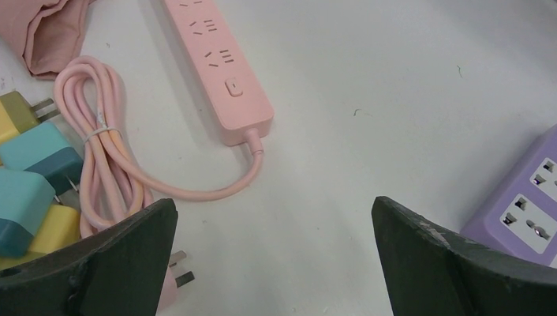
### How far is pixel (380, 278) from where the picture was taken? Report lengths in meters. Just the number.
0.239

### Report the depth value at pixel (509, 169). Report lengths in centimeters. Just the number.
29.9

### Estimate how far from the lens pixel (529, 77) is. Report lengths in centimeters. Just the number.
36.3

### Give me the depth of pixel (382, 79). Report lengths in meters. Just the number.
0.339

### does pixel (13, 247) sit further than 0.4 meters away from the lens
No.

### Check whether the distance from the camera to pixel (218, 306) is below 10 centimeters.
No.

